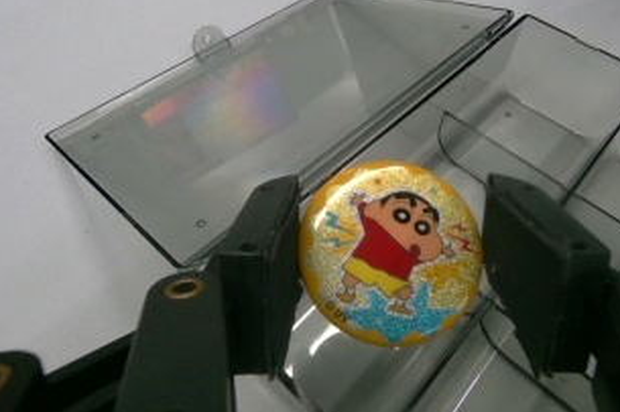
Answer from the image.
I need the width of the round cartoon badge.
Probably around 0.037 m.
Looking at this photo, what's the depth of the lid near (285, 96)?
It's 0.223 m away.
